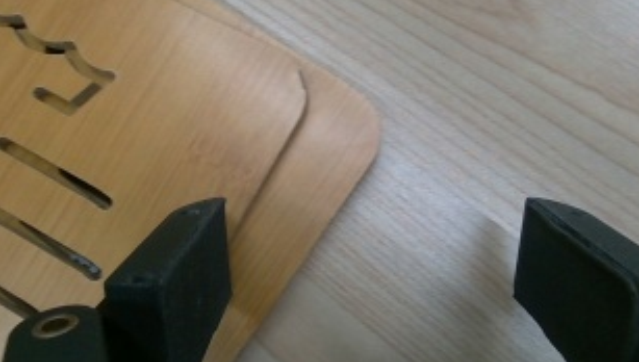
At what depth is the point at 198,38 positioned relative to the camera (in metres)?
0.12

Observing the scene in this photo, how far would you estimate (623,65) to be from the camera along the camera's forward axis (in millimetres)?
120

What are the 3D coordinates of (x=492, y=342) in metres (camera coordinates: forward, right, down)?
(0.106, 0.042, 0.039)

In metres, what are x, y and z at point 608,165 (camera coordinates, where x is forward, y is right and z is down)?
(0.113, 0.075, -0.004)

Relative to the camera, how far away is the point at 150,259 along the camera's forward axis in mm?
70

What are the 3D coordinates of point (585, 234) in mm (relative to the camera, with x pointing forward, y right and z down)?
(72, 44, 9)

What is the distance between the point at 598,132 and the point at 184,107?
107mm

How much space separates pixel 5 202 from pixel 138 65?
47 millimetres

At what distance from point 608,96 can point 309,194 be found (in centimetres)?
8.4

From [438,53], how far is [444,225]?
0.156 feet

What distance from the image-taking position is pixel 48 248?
11.1 cm

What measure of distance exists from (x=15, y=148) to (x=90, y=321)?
7.5cm

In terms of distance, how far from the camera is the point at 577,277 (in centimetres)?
7.0

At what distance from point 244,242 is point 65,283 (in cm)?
4.4

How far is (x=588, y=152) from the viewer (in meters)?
0.12

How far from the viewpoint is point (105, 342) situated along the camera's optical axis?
0.06 m

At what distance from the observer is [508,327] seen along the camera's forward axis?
0.11m

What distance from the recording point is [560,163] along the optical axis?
114mm
